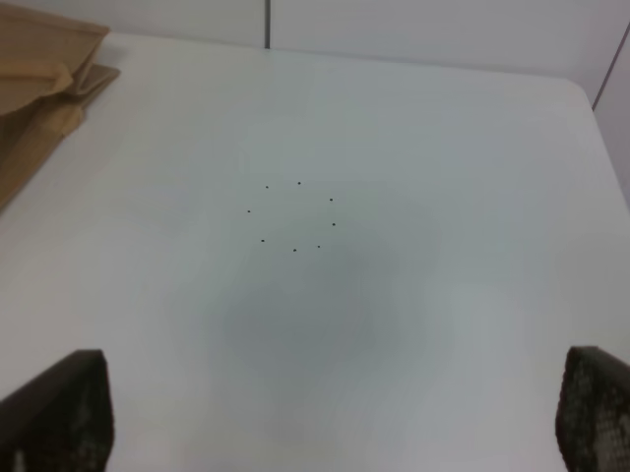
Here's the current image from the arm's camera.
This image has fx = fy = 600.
farther from camera: the spot at pixel (x=552, y=105) than the spot at pixel (x=266, y=431)? Yes or no?
Yes.
Depth of the spot at pixel (x=478, y=298) from the viewer, in centimeters?
47.5 cm.
What is the distance between the camera and the spot at pixel (x=32, y=125), in centimeters?
57.6 cm.
Need the camera-distance difference: the spot at pixel (x=94, y=91) minus the spot at pixel (x=411, y=329). (Unit: centimeters)
17.2 cm.
Range to the spot at pixel (x=389, y=187), in centimeters?
55.4 cm.
Measure how far the spot at pixel (x=552, y=105) and the spot at pixel (x=389, y=187) are from each other. (Unit: centimeters)
23.5 cm.
Next, the distance between the spot at pixel (x=266, y=431) and the spot at pixel (x=478, y=298). (Unit: centimeters)
19.7 cm.
